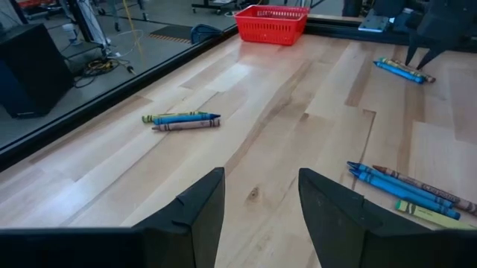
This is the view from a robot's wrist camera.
Q: Which way, right or left, would the brown crayon near (463,204) travel in the picture if someone kicked it straight away from the central blue crayon near (207,116)?
A: Right.
Q: Does the yellow-green crayon near (405,207) fall short of being as far from the camera as the central blue crayon near (207,116)?
A: Yes.
Q: In a coordinate system for this image where y increases upward, would the central blue crayon near (207,116) get a higher y value than the yellow-green crayon near (405,207)?
A: Yes.
Q: As a shutter curtain closes across the frame starting from the right, which is hidden last, the yellow-green crayon near (405,207) or the central blue crayon near (207,116)?
A: The central blue crayon.
Q: If this photo were flipped upside down, would the central blue crayon near (207,116) appear above the yellow-green crayon near (405,207)?
A: No.
Q: If a ripple spread out evenly in all directions from the camera, which object would it pass first, the yellow-green crayon near (405,207) or the central blue crayon near (207,116)?
A: The yellow-green crayon.
